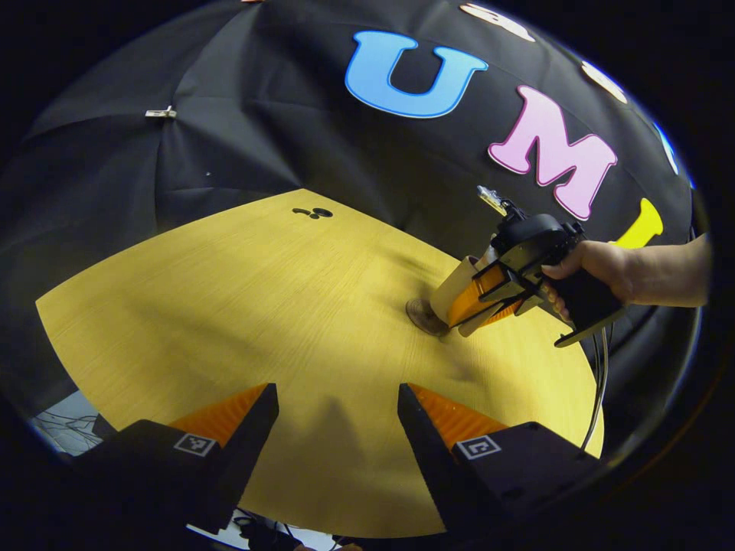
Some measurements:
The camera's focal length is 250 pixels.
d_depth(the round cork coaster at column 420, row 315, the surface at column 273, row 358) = 16.9 centimetres
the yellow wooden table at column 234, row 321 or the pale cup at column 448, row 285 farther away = The pale cup
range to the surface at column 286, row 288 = 32.2 centimetres
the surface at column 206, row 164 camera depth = 51.7 centimetres
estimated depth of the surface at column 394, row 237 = 66.3 centimetres
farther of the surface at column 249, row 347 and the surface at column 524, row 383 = The surface at column 524, row 383
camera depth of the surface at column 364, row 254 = 50.4 centimetres
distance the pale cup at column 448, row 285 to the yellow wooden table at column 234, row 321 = 29.3 centimetres
